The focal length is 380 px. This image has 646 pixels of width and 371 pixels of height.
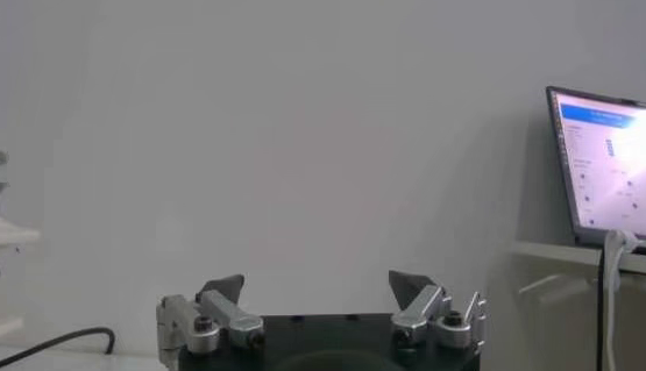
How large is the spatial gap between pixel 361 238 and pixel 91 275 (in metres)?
0.394

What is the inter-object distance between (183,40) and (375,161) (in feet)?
1.121

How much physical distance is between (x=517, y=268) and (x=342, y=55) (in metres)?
0.444

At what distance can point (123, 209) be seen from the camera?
0.534 m

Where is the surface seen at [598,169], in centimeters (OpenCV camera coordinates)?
(41.4, -2.4, 58.9)

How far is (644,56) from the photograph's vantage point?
718mm

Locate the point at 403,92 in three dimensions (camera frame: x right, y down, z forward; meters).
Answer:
(0.128, -0.148, 0.624)

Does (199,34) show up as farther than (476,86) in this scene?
No

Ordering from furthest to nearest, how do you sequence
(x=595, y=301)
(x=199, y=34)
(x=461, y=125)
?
(x=461, y=125)
(x=199, y=34)
(x=595, y=301)

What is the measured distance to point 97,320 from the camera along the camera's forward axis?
1.689ft

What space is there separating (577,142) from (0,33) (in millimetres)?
856

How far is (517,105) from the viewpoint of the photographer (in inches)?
26.06

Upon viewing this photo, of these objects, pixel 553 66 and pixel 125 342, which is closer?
pixel 125 342

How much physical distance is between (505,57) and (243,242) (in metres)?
0.531

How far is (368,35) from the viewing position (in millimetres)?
620

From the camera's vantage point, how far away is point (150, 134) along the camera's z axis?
1.799ft

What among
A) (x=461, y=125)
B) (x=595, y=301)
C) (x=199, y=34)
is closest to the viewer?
(x=595, y=301)

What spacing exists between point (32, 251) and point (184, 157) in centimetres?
24.4

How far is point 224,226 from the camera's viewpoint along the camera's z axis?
55.8cm

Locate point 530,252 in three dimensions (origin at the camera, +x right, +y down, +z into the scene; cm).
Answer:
(29.9, 9.8, 56.0)

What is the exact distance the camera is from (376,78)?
618 millimetres

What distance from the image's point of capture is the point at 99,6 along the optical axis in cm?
54.7

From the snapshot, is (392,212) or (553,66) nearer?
(392,212)
